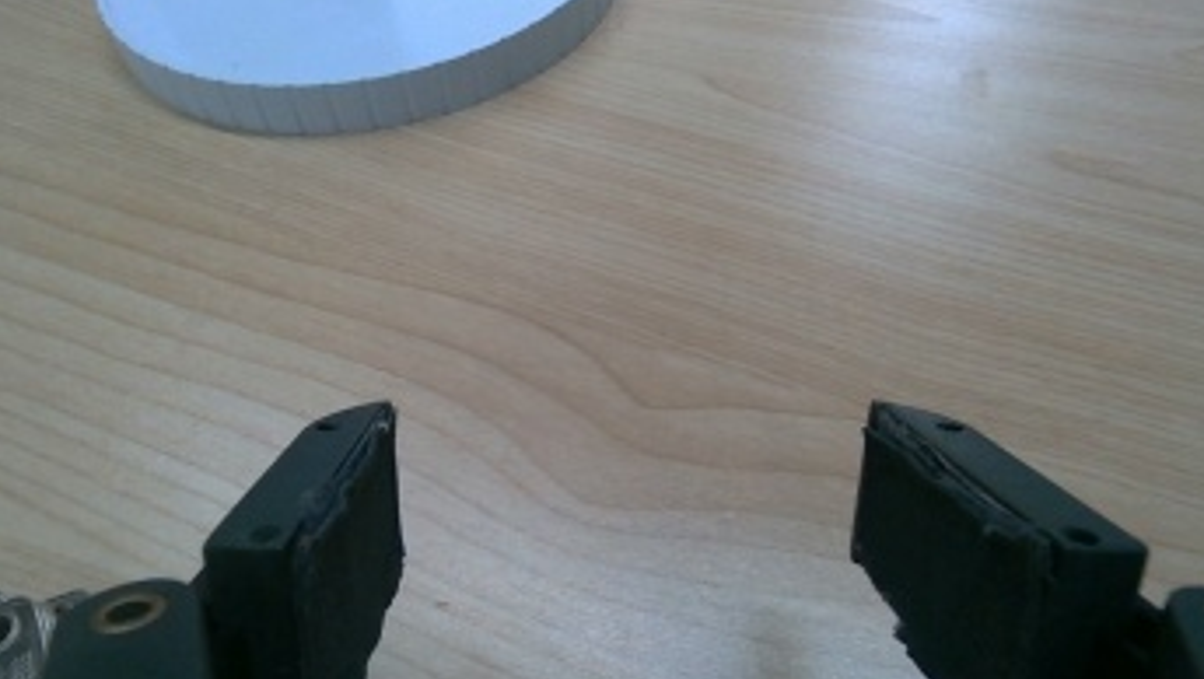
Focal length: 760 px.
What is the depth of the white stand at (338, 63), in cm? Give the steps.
Actual size ≈ 12.4 cm
Endpoints: (127, 63), (554, 63)
Size in the image = 554 - 127 = 427 px
Distance = focal length · actual size / size in the image = 760 · 12.4 / 427 = 22.1 cm
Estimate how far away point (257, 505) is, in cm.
7.3
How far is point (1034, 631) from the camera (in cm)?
6.7
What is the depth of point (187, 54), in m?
0.210
